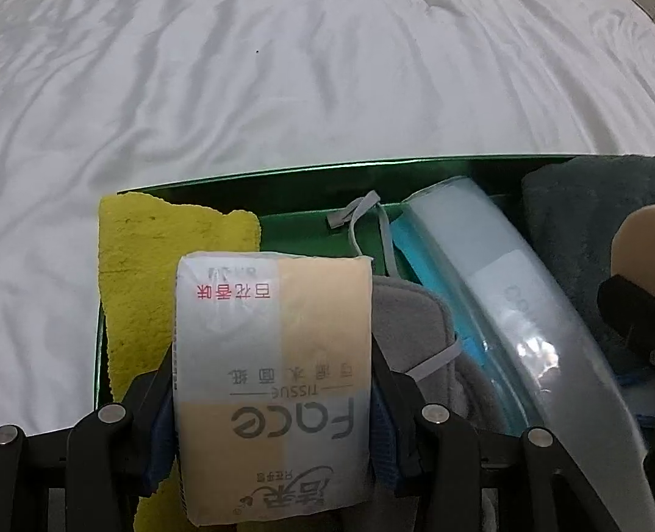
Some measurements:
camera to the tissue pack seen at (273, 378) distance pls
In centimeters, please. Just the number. 8.8
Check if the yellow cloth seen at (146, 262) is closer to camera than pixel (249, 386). No
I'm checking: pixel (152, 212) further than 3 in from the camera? Yes
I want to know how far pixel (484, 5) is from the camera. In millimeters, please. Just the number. 280
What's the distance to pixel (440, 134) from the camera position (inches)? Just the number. 8.0
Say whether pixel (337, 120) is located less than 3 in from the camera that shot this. No
